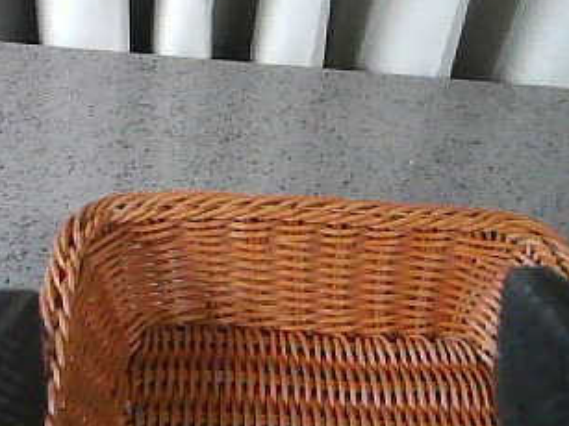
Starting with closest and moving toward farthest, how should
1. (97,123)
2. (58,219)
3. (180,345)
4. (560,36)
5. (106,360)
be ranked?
(106,360) < (180,345) < (58,219) < (97,123) < (560,36)

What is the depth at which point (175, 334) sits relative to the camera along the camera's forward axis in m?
0.445

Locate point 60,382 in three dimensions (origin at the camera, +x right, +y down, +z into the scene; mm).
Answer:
(-85, 64, 358)

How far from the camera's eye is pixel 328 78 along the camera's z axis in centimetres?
63.5

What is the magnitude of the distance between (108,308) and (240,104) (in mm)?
219

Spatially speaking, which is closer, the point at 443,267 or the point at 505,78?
the point at 443,267

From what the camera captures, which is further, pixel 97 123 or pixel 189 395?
pixel 97 123

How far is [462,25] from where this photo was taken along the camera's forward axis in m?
0.629

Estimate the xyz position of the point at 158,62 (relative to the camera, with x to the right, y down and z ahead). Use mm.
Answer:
(-88, -105, 624)

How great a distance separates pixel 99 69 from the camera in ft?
1.995

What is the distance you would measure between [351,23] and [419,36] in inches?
1.97

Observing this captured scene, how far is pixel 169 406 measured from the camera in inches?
16.42

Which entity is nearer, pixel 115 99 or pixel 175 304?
pixel 175 304

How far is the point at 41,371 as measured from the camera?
0.368 ft

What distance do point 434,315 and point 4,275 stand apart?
0.219 m

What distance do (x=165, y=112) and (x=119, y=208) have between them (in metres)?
0.173

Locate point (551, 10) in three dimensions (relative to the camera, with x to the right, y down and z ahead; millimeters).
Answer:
(187, -141, 624)

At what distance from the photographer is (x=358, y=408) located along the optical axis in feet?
1.399

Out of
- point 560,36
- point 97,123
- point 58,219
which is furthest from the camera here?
point 560,36

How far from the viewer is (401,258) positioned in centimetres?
44.7

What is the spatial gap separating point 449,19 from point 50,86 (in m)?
0.274

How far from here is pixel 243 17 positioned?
641mm

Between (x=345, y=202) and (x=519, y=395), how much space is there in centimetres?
33.2
